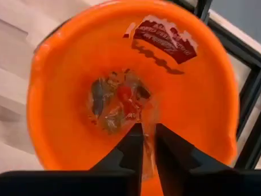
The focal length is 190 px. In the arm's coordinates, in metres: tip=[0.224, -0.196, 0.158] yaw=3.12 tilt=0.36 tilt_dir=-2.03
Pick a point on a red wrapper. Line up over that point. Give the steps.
Red wrapper: at (126, 94)
Spot straight below the gripper: (125, 110)
Gap right in the image: about 0.002 m
Gap up in the image: about 0.022 m
Image right, in the arm's axes = (cos(yaw), sin(yaw)) = (cos(3.12), sin(3.12)) = (-1.000, 0.022)
Image up, in the arm's axes = (-sin(yaw), cos(yaw)) = (-0.022, -1.000)
Move = gap right * image right + gap up * image up = 0.002 * (-1.000, 0.022) + 0.022 * (-0.022, -1.000) = (-0.002, -0.022) m
Target = tip + move = (0.224, -0.196) + (-0.002, -0.022) = (0.222, -0.218) m
Distance to move = sqrt((-0.002)^2 + (-0.022)^2) = 0.022 m
Lined up to begin with (within 0.02 m)? 0.022 >= 0.02, so no
